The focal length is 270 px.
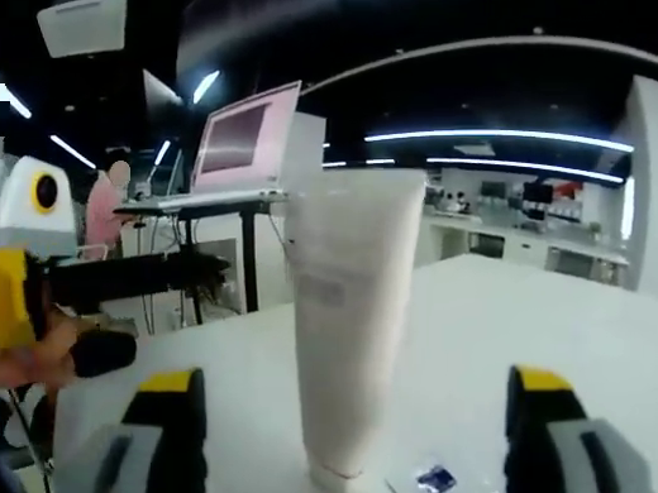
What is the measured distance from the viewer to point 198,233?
1.62 m

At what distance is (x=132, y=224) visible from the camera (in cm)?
134.7

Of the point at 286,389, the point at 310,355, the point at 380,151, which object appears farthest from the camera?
the point at 380,151

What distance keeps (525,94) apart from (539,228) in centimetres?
232.3

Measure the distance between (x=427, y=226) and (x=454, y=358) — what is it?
2418mm

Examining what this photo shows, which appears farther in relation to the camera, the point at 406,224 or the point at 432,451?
the point at 432,451

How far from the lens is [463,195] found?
426.3cm

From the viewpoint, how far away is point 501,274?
627mm

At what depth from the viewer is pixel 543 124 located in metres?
2.68

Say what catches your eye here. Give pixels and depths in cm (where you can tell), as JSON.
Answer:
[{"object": "white squeeze tube", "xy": [352, 324], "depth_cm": 9.1}, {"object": "white table", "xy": [606, 336]}, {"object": "blue label", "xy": [435, 483]}, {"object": "open laptop", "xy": [246, 140], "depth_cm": 53.9}]

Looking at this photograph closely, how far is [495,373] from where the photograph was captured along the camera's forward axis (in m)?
0.23

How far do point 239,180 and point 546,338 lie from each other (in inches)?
24.98

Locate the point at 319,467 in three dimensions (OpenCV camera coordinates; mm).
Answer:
(-9, 129, 115)

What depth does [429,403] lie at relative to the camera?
19.8 cm

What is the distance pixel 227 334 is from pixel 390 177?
1.039ft

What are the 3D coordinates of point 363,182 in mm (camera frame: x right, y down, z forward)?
(11, -22, 87)

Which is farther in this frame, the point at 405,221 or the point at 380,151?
the point at 380,151

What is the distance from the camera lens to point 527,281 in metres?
0.56
